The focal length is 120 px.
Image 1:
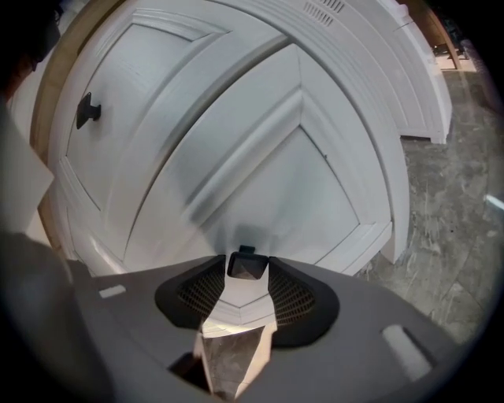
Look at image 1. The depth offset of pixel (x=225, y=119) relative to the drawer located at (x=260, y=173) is -2.3 centimeters.
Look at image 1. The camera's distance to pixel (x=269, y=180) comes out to 9.7 centimeters.
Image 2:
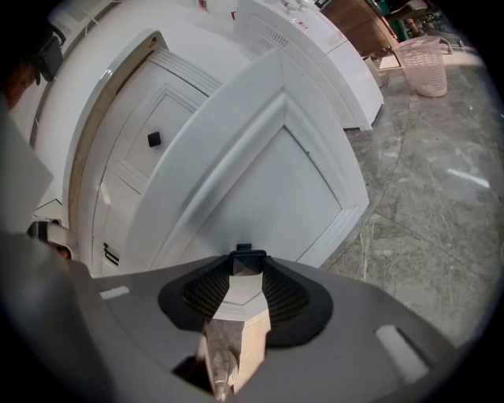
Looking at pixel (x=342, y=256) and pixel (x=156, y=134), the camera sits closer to pixel (x=156, y=134).
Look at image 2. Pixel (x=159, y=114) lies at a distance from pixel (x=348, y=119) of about 79.3 centimeters.
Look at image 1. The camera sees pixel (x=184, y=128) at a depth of 7.5 centimeters.
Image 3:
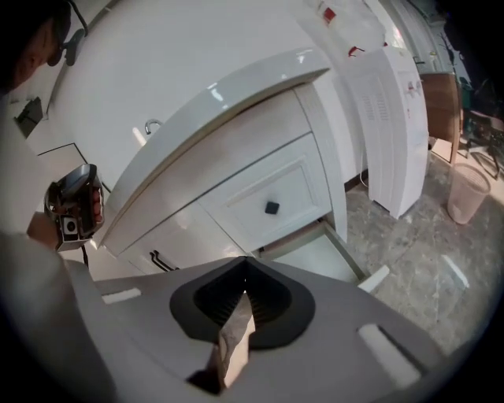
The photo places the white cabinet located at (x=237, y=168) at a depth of 24.2 centimeters.
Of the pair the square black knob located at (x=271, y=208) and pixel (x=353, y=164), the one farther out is pixel (x=353, y=164).
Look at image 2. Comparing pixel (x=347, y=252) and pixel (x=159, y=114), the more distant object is pixel (x=347, y=252).
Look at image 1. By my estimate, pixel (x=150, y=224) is 9.9 centimeters from the camera.
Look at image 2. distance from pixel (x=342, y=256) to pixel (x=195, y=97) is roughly 58.0 centimeters
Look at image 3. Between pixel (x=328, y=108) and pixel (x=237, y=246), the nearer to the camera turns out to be pixel (x=237, y=246).
